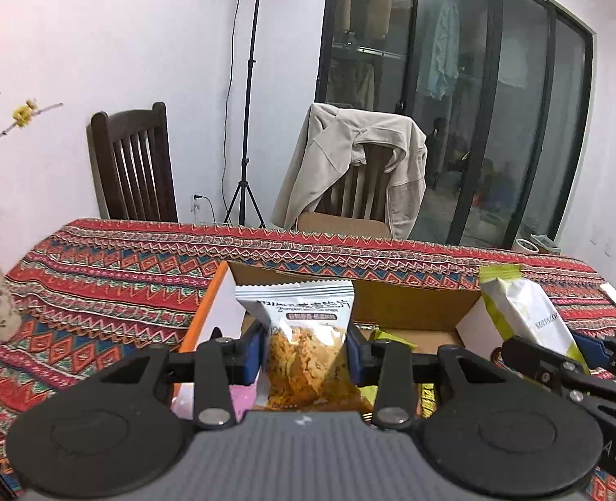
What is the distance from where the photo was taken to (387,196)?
3.986ft

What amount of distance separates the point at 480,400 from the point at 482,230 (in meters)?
2.572

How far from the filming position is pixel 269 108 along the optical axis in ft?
5.117

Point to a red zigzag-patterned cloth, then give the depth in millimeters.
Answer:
(114, 274), 401 millimeters

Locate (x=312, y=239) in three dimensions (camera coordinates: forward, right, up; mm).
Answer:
(569, 8, 21)

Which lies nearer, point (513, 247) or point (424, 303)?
point (424, 303)

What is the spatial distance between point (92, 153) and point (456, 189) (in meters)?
2.260

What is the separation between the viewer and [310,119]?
3.623 ft

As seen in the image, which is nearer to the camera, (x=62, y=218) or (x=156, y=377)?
(x=156, y=377)

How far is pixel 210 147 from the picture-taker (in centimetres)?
145.0

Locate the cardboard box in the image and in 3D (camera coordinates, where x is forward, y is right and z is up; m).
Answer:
[389, 302], at (0.349, 0.096, -0.062)

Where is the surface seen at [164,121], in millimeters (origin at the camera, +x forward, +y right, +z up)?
(886, -481, 435)

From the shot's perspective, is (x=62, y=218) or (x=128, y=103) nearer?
(x=62, y=218)

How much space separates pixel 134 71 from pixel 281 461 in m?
0.978

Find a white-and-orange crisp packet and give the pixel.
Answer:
(303, 340)

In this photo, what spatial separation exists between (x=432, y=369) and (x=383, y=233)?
112.0 cm

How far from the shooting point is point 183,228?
1.805 ft

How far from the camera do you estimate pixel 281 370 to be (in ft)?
0.369

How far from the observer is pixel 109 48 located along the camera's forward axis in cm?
52.2

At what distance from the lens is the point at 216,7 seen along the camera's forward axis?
3.685ft
